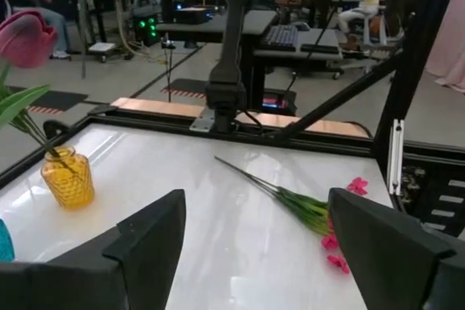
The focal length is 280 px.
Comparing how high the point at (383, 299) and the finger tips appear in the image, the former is lower.
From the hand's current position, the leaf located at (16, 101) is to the left.
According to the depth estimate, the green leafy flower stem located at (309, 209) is 19 inches from the camera.
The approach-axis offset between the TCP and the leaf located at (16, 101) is 6 inches.
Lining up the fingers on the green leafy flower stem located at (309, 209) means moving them 5 inches right and 8 inches down.
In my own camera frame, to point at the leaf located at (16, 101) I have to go up.
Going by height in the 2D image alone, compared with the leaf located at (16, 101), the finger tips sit lower.
